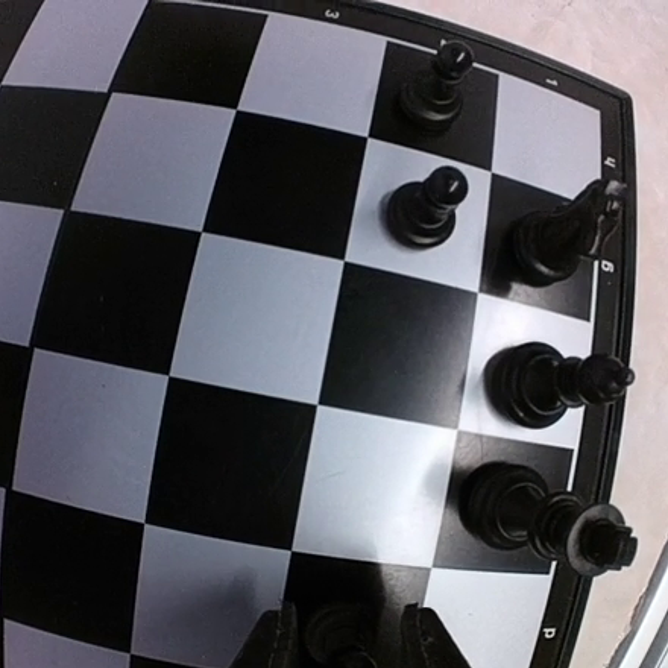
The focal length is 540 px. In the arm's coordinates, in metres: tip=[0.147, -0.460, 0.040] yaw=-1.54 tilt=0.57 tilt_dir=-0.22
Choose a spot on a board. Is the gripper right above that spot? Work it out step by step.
Board: at (169, 401)
Going straight down, the gripper lands at: (340, 612)
Error right in the image: about -0.035 m
Error up in the image: about 0.045 m
Image right, in the arm's axes = (cos(yaw), sin(yaw)) = (cos(-1.54), sin(-1.54)) = (0.031, -1.000)
Image up, in the arm's axes = (-sin(yaw), cos(yaw)) = (1.000, 0.031)
Move = error right * image right + error up * image up = -0.035 * (0.031, -1.000) + 0.045 * (1.000, 0.031) = (0.044, 0.036) m
Target = tip + move = (0.147, -0.460) + (0.044, 0.036) = (0.191, -0.424) m
Length of the move = sqrt(0.044^2 + 0.036^2) = 0.057 m
Lined up (within 0.02 m)? 0.057 >= 0.02, so no
